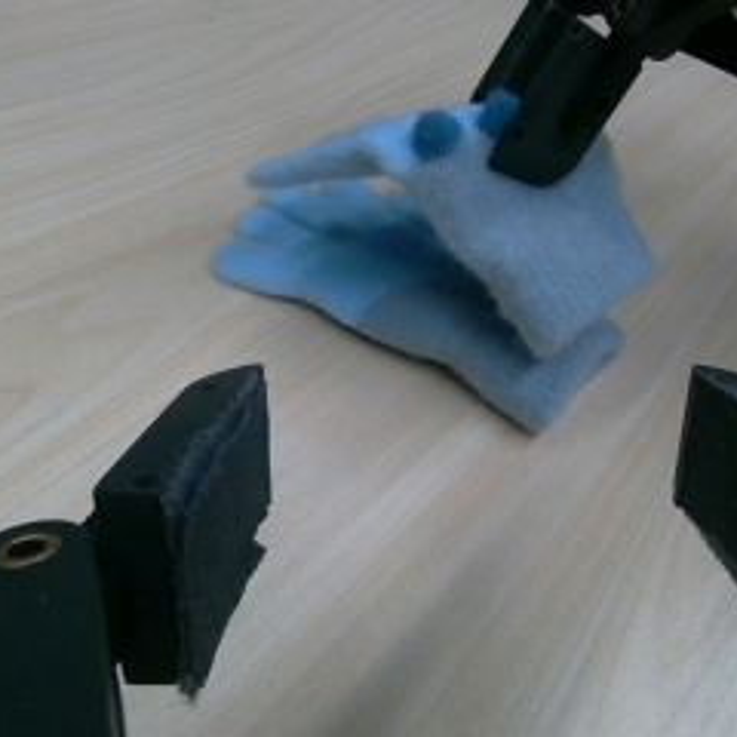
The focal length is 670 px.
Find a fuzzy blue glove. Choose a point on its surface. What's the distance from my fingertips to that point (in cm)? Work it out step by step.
Where the fingertips would meet: at (474, 413), depth ≈ 11.4 cm
Fuzzy blue glove: at (339, 247), depth ≈ 22.5 cm
Ahead = object depth - fingertip depth = 22.5 - 11.4 = 11.1 cm
Right of the fingertips ≈ -3.6 cm
Down from the fingertips ≈ -4.9 cm
Straight-line distance = sqrt(ahead^2 + right^2 + down^2) = sqrt(11.1^2 + (-3.6)^2 + (-4.9)^2) = 12.7 cm
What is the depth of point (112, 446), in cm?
17.0
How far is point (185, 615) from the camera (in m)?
0.070
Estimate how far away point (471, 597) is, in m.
0.161
